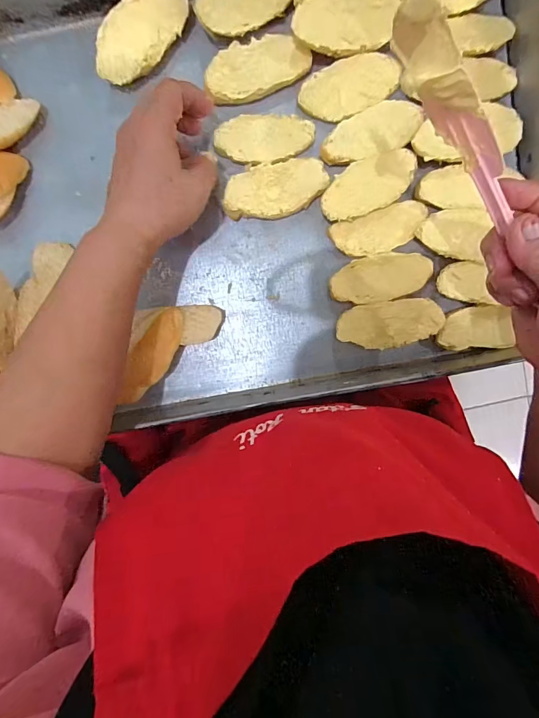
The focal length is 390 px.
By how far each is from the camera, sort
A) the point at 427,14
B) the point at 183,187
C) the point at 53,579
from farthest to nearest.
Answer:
1. the point at 183,187
2. the point at 53,579
3. the point at 427,14

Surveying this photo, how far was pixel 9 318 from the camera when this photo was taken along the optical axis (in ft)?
1.155

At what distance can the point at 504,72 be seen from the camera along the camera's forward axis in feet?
1.058

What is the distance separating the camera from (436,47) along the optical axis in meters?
0.171

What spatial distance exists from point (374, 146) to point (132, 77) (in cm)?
21.7

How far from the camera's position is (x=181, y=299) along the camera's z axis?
14.63 inches

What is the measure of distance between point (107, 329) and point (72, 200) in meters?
0.177

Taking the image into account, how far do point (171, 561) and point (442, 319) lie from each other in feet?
0.938

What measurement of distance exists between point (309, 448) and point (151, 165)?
0.220 m

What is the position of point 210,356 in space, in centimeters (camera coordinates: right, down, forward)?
(-5.7, -0.3, 37.9)

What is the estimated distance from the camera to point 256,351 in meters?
0.377

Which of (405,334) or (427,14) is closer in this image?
(427,14)

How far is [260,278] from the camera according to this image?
14.46 inches

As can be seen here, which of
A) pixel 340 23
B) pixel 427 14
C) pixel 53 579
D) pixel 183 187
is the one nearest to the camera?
pixel 427 14

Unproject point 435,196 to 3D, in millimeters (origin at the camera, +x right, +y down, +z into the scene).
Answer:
(148, -145, 340)

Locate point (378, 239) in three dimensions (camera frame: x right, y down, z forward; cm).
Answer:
(10.0, -11.0, 34.9)

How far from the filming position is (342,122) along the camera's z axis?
1.102 ft

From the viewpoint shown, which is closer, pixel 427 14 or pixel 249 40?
pixel 427 14

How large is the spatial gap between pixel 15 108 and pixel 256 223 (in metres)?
0.231

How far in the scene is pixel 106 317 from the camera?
10.46 inches

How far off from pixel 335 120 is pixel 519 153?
167mm

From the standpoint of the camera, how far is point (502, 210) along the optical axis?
0.216 m
